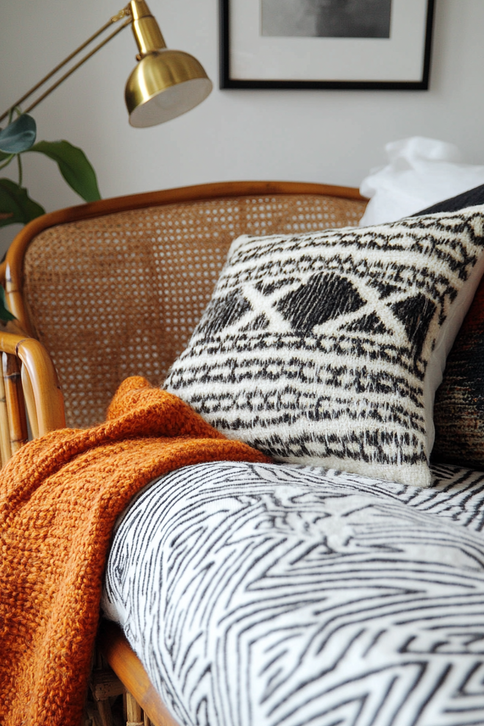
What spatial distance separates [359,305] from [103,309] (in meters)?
0.64

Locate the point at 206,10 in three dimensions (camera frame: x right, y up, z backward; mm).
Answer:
(-83, 836, -1472)

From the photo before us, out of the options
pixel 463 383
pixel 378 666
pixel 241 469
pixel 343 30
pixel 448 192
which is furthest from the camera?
pixel 343 30

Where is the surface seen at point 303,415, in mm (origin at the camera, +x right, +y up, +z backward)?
(68, -57, -678)

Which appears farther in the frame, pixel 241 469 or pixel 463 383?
pixel 463 383

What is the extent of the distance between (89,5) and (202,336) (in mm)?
1055

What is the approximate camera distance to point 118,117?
150cm

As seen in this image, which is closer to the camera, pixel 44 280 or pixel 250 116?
pixel 44 280

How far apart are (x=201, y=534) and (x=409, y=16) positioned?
1.51m

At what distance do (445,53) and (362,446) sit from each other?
134 cm

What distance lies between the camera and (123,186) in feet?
5.05

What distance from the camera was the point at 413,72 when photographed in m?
1.56

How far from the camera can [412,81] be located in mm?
1569

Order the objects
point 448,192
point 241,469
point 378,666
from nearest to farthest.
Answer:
1. point 378,666
2. point 241,469
3. point 448,192

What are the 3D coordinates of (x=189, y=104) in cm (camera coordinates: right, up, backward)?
(-10, 47, -114)

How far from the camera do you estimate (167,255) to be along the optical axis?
124 cm

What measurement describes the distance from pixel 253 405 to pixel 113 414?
0.71 feet

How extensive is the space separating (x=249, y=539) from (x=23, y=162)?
132 cm

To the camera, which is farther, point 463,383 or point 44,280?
point 44,280

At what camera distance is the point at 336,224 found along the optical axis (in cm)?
133

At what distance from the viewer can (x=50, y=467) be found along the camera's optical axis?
2.13 ft

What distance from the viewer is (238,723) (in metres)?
0.35

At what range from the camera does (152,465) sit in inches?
23.5
